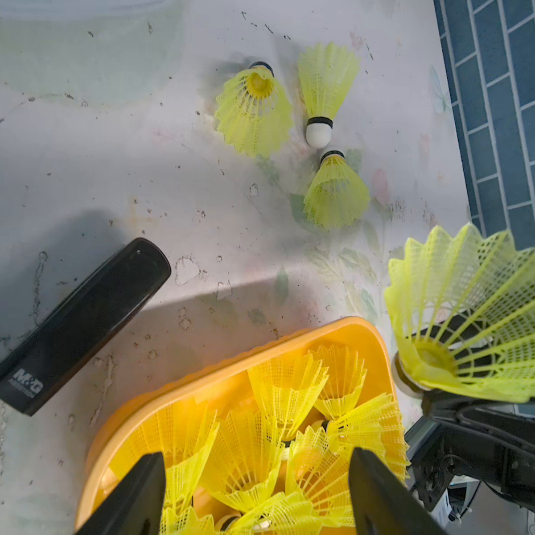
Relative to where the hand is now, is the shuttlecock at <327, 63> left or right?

right

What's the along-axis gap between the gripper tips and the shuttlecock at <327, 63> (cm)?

28.7

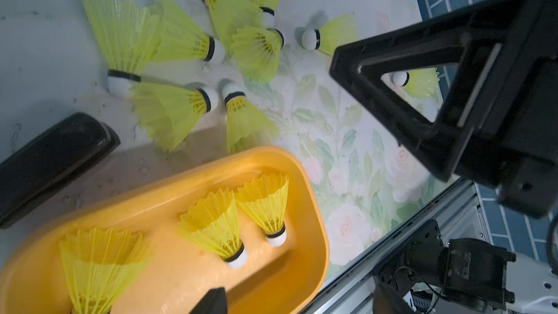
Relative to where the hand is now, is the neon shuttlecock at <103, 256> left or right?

left

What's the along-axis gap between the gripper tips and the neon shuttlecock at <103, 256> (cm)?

7.6

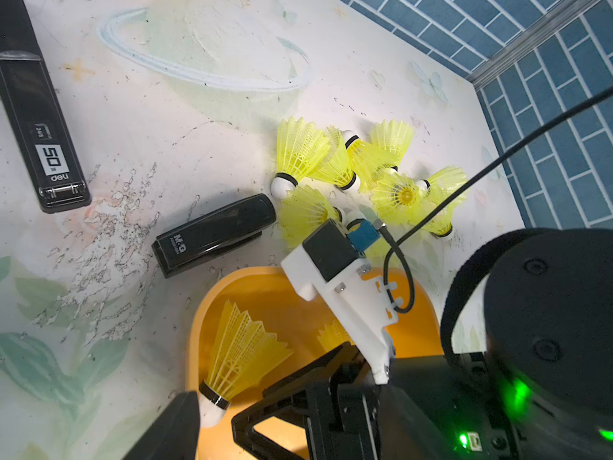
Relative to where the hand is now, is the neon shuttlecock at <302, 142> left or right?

right

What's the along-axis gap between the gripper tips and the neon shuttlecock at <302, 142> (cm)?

25.4

